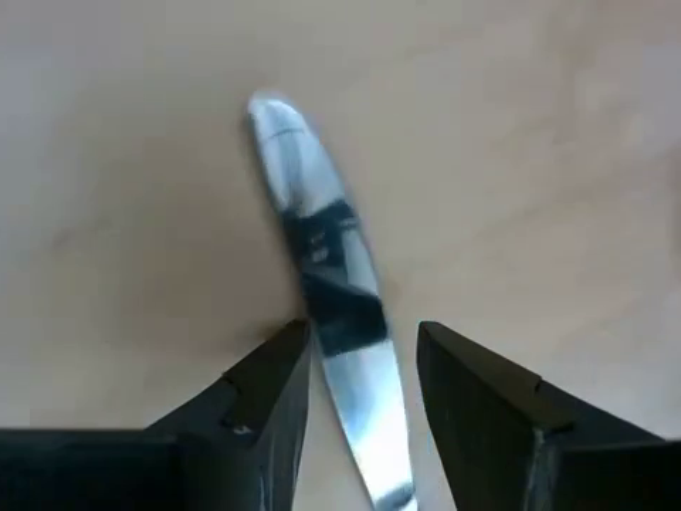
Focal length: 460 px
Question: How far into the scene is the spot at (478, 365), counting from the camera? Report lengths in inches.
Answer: roughly 3.1 in

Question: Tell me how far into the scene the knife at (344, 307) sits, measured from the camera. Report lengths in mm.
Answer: roughly 112 mm

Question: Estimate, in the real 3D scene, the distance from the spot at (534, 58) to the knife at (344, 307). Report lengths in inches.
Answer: roughly 3.2 in

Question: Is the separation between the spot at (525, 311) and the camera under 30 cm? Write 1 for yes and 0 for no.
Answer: 1

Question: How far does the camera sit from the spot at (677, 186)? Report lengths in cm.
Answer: roughly 15.2 cm

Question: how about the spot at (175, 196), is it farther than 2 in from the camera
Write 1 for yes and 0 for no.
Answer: 1

